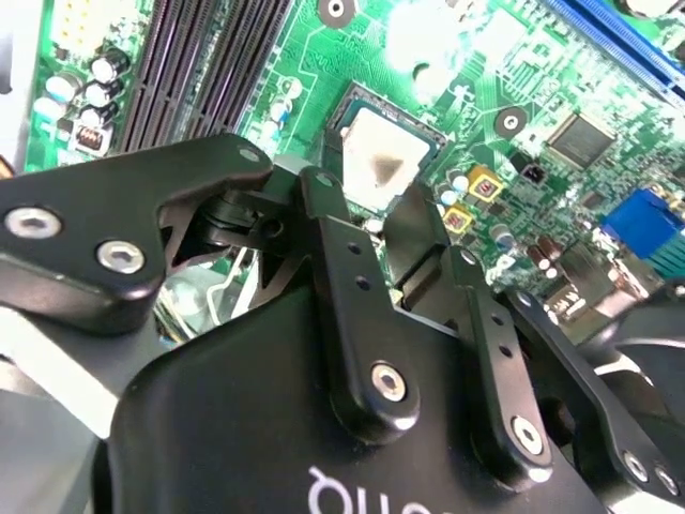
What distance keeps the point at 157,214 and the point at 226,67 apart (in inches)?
3.30

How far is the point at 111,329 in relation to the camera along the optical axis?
65mm

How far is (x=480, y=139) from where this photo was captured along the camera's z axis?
16.2 centimetres

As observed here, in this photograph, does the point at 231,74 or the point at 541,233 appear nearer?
the point at 231,74

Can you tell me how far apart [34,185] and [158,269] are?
0.024 m

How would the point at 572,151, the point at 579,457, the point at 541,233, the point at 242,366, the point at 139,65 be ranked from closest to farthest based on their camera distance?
the point at 242,366, the point at 579,457, the point at 139,65, the point at 572,151, the point at 541,233

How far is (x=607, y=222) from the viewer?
0.184m

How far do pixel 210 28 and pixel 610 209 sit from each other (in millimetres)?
175

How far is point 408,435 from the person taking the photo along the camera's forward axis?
0.068m

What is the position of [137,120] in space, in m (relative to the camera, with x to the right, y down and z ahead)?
(-0.072, -0.048, 0.150)

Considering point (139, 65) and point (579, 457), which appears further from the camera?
point (139, 65)

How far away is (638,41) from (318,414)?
14.8 cm

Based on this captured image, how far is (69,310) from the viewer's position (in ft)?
0.201

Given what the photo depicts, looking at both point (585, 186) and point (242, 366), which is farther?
point (585, 186)

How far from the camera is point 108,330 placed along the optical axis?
2.56 inches

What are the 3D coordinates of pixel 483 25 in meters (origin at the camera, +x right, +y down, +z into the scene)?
(0.047, -0.075, 0.137)

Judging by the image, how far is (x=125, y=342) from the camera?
0.067 m

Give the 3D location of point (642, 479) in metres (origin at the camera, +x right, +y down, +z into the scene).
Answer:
(0.060, 0.045, 0.083)

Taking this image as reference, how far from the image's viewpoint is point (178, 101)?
146mm

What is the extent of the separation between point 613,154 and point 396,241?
9.7 cm

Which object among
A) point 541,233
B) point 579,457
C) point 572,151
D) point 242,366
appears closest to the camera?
point 242,366

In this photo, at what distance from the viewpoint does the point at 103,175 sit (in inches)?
3.03
